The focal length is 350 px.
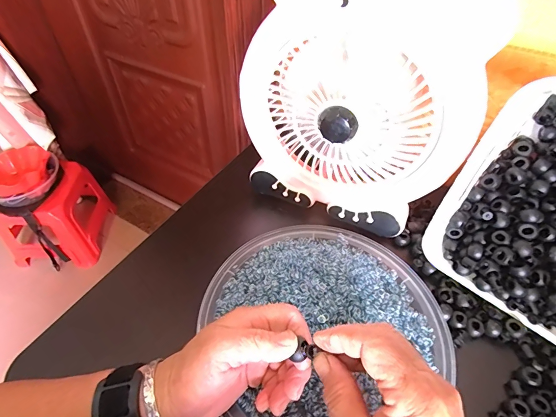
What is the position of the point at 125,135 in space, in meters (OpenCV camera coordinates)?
(-0.585, -0.280, 1.279)

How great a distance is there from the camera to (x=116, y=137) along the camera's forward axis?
1304 millimetres

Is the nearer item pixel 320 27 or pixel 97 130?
pixel 320 27

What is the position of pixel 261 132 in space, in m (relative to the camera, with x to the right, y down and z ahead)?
(-0.021, -0.095, 0.432)

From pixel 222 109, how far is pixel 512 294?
0.806 meters

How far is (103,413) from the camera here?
0.242 meters

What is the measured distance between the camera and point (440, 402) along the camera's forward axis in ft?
0.622

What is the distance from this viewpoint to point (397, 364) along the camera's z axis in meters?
0.201

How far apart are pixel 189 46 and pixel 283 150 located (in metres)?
0.547

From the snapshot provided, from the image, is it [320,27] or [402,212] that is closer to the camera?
[320,27]

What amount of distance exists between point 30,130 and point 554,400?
130.5 centimetres

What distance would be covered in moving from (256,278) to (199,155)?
87.7 centimetres

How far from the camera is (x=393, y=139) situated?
1.177 feet

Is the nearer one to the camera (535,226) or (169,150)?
(535,226)

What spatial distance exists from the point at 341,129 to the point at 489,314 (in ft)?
0.776

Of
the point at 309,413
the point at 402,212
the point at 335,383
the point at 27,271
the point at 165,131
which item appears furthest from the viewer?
the point at 27,271

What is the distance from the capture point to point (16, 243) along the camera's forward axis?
4.084ft

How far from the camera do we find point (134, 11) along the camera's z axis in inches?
32.95

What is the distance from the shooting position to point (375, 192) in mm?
412

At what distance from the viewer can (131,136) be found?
1.252 m

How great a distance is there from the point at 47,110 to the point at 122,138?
26.8 centimetres

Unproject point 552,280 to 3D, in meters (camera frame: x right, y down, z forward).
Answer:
(0.261, 0.068, 0.354)

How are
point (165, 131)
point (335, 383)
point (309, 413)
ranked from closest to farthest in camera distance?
1. point (335, 383)
2. point (309, 413)
3. point (165, 131)
